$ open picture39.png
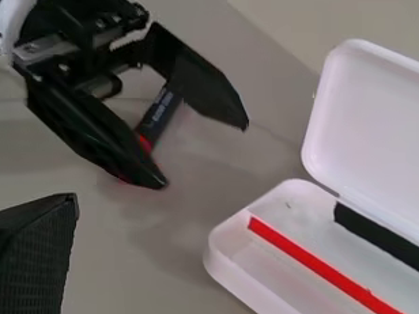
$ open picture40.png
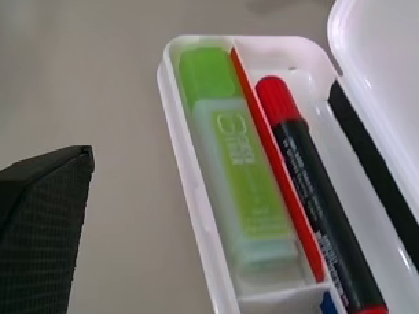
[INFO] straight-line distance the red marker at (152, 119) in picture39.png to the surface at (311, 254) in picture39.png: 157 mm
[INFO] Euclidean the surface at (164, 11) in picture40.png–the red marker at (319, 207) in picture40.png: 155 mm
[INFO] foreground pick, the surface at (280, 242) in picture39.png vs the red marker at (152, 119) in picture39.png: The surface at (280, 242) in picture39.png
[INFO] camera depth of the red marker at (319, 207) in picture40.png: 217 mm
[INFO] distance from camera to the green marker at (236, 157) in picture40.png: 226 mm
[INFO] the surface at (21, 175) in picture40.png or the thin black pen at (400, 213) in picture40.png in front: The surface at (21, 175) in picture40.png
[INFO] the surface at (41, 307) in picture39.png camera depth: 81 mm
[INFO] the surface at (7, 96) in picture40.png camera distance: 248 mm
